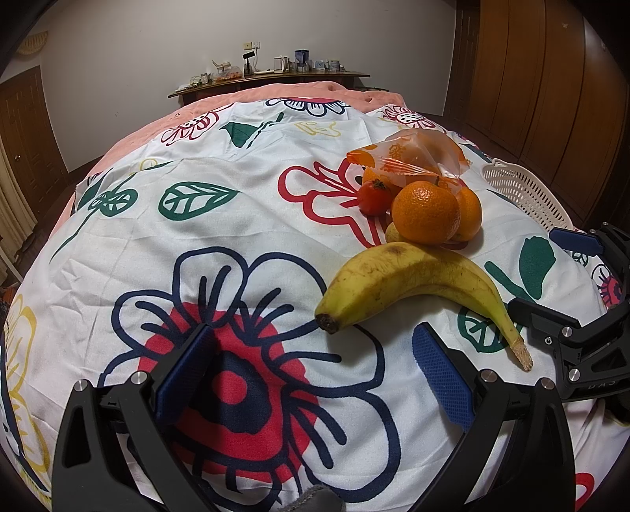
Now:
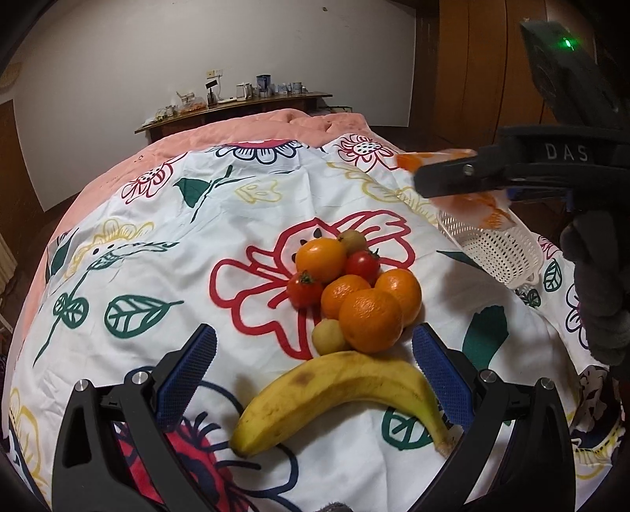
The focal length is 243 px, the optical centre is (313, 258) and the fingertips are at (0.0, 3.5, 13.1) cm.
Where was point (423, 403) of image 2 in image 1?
[497, 301]
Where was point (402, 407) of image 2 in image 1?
[477, 303]
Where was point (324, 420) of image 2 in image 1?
[406, 311]
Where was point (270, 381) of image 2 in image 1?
[358, 252]
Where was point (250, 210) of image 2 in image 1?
[312, 139]
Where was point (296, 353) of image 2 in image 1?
[372, 246]
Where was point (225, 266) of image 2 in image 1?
[294, 170]
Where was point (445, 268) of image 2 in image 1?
[495, 202]
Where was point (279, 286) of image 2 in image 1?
[347, 195]
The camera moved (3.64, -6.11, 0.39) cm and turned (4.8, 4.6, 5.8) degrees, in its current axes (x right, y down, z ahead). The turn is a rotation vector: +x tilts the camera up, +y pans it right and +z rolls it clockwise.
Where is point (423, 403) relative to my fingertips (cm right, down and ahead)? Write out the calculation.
Match in image 1: (497, 301)
Lens distortion: too large to triangulate
Estimated depth ~ 11.2 cm
Right of the camera ~ 6.4 cm
Down from the camera ~ 8.4 cm
From the fingertips = (right, down, depth) - fingertips = (6.4, 8.4, 11.2) - (0.0, 3.5, 13.1) = (6.4, 4.9, -1.9) cm
Between the fingers? no
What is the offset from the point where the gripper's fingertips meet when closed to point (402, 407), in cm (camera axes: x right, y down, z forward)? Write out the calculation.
Match in image 1: (477, 303)
Lens distortion: too large to triangulate
Estimated depth ~ 11.7 cm
Right of the camera ~ 5.3 cm
Down from the camera ~ 8.8 cm
From the fingertips = (right, down, depth) - fingertips = (5.3, 8.8, 11.7) - (0.0, 3.5, 13.1) = (5.3, 5.3, -1.4) cm
Between the fingers? no
